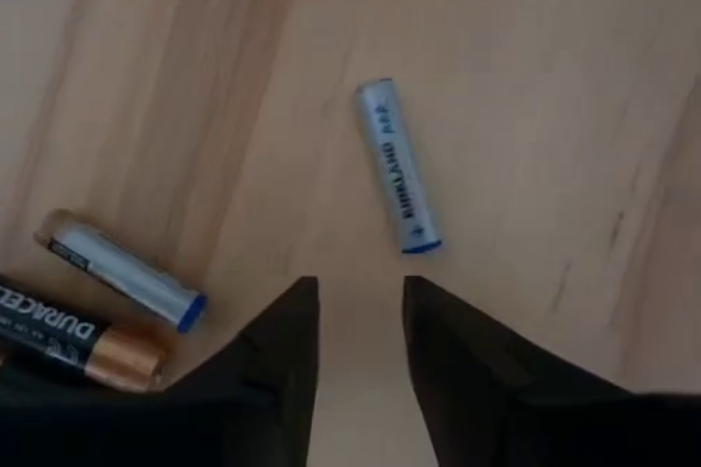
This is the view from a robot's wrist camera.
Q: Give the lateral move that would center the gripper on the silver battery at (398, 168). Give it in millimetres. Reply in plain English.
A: The sideways correction needed to align the end effector with the silver battery at (398, 168) is 11 mm to the right.
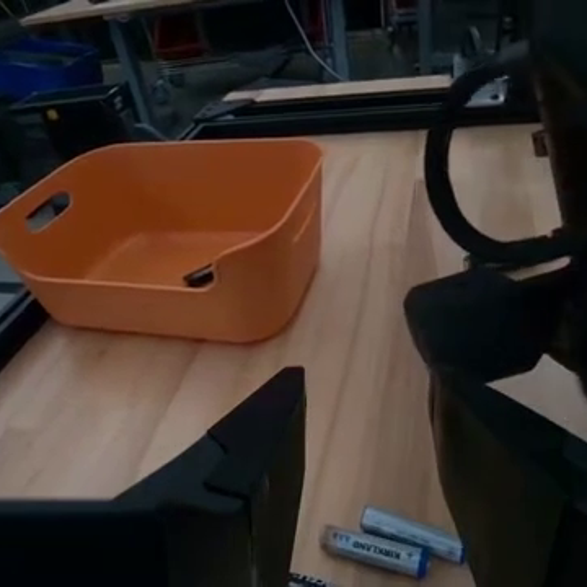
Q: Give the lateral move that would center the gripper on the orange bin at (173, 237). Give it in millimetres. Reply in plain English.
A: The sideways correction needed to align the end effector with the orange bin at (173, 237) is 128 mm to the left.
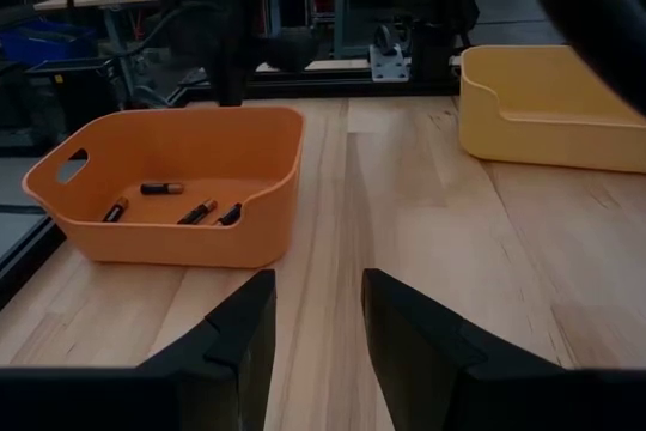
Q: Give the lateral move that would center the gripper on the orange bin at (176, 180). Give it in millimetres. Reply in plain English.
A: The sideways correction needed to align the end effector with the orange bin at (176, 180) is 120 mm to the left.
